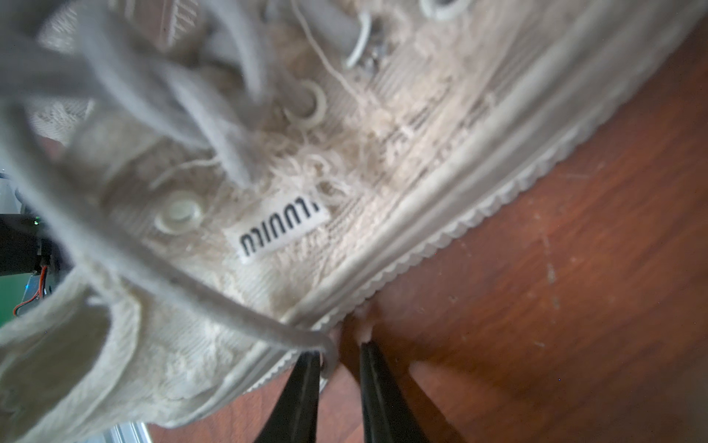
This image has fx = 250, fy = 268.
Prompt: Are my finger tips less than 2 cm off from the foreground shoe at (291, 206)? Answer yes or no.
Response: No.

